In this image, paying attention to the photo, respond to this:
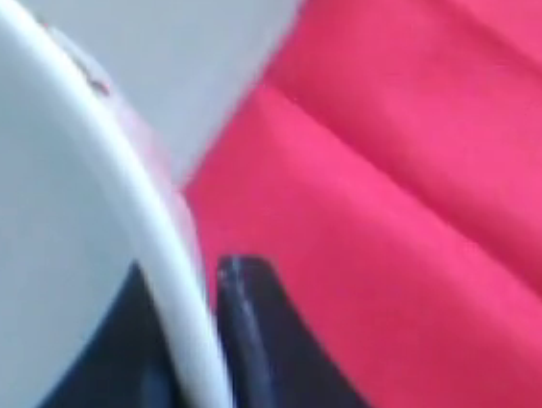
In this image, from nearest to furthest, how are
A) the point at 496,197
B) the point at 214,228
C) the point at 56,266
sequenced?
the point at 56,266 < the point at 496,197 < the point at 214,228

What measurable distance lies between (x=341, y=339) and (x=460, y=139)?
79 millimetres

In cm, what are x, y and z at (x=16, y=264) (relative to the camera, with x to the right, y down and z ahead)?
(-4.0, 1.0, 14.8)

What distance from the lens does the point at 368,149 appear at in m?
0.324

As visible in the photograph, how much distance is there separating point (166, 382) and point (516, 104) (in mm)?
239

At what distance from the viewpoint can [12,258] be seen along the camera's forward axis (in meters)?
0.148

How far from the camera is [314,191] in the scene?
33.2cm

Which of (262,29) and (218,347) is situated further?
(262,29)

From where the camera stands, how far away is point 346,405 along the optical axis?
86 millimetres

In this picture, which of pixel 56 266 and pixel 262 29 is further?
pixel 262 29

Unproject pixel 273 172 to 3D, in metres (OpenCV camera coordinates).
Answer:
(0.001, -0.011, 0.336)

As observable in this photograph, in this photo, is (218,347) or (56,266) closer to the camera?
(218,347)

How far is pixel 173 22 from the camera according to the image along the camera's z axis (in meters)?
0.351

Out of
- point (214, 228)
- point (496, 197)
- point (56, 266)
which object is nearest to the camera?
point (56, 266)

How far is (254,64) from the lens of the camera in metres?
0.339

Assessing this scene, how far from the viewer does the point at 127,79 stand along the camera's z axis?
1.182ft

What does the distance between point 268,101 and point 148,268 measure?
0.786ft

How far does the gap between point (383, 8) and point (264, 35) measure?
45 mm

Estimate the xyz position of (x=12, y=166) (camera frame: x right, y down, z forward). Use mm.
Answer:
(-40, -6, 144)

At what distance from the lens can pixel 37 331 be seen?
150mm

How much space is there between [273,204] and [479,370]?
8.4cm

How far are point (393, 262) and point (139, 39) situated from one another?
126mm

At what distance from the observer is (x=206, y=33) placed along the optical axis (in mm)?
346
